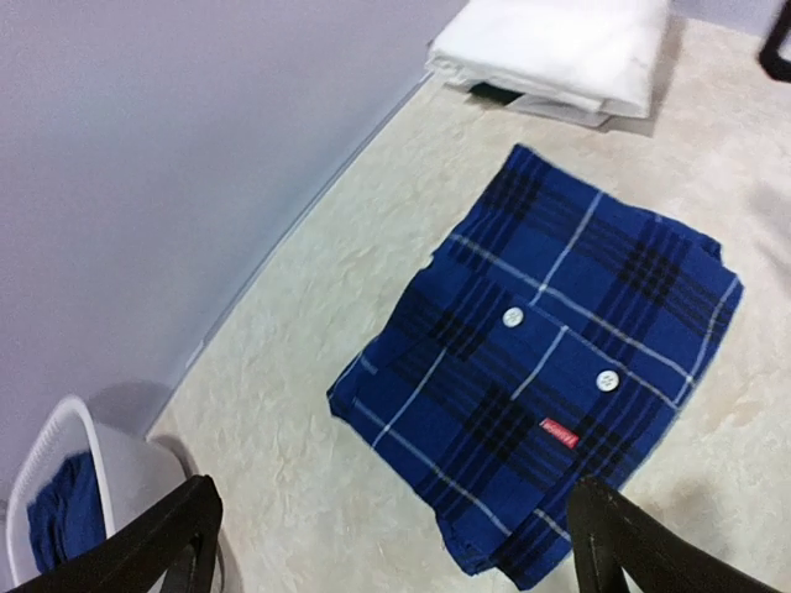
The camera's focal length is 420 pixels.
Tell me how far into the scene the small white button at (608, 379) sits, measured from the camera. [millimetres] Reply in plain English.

The small white button at (608, 379) is at a depth of 235mm.

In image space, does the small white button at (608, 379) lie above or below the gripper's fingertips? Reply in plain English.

The small white button at (608, 379) appears above the gripper's fingertips in the image.

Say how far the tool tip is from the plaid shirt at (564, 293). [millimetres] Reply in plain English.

The separation between the fingertips and the plaid shirt at (564, 293) measures 216mm.

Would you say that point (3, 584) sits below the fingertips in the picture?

Yes.

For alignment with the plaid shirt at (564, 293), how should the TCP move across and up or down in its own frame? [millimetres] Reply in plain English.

To center the plaid shirt at (564, 293) on the tool axis, the gripper moves 115mm right and 28mm down.

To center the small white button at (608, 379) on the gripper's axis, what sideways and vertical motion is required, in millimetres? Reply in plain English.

To center the small white button at (608, 379) on the tool axis, the gripper moves 134mm right and 62mm down.

